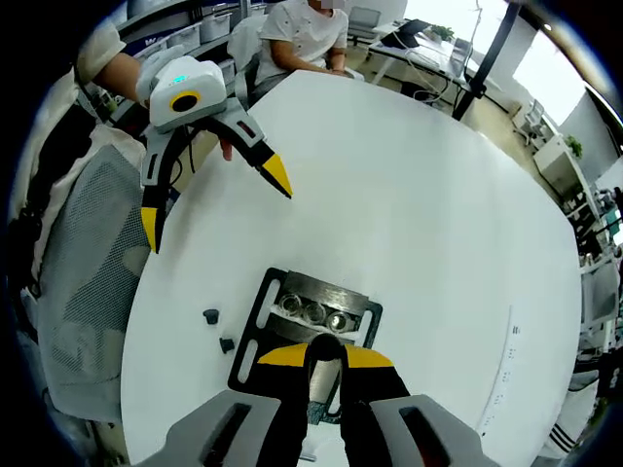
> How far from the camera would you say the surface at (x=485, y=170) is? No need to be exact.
332 mm
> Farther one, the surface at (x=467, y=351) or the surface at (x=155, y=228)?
the surface at (x=467, y=351)
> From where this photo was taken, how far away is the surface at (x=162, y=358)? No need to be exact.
181 mm
